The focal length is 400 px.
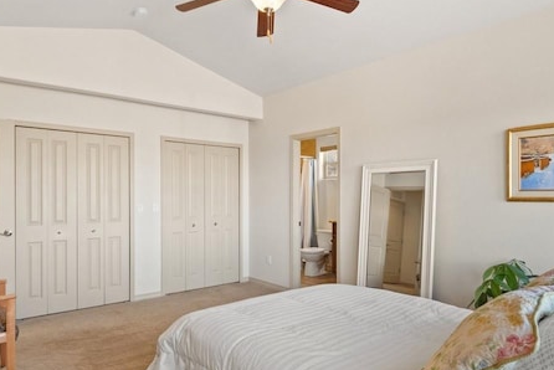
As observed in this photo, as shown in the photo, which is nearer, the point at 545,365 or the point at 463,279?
the point at 545,365

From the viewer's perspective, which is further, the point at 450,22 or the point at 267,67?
the point at 267,67

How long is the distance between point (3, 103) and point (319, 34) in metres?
3.18

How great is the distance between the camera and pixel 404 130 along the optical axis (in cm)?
397

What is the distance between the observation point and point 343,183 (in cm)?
451

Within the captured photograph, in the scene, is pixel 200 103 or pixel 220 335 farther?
pixel 200 103

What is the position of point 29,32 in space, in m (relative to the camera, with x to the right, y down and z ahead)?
(-2.37, -1.45, 3.76)

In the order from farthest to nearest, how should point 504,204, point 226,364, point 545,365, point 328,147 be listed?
1. point 328,147
2. point 504,204
3. point 226,364
4. point 545,365

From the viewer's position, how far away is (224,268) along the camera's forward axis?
561 centimetres

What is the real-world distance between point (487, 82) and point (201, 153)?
3418 mm

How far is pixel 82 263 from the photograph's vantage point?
4337mm

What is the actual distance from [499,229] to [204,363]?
8.82 feet

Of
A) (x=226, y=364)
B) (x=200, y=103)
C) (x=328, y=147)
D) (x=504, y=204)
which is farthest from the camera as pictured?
(x=328, y=147)

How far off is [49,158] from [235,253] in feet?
8.95

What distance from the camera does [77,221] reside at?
431 cm

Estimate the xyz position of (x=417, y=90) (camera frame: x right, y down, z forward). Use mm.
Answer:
(1329, -896, 3856)

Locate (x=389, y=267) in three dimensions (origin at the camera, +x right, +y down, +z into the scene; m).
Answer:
(1.11, 0.82, 3.99)

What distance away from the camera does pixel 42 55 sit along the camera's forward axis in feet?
12.6

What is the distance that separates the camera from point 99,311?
14.0ft

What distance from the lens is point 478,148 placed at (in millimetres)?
3442

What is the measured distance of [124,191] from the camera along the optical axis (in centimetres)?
464

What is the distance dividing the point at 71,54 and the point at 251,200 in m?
2.95

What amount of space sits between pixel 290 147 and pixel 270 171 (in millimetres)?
510
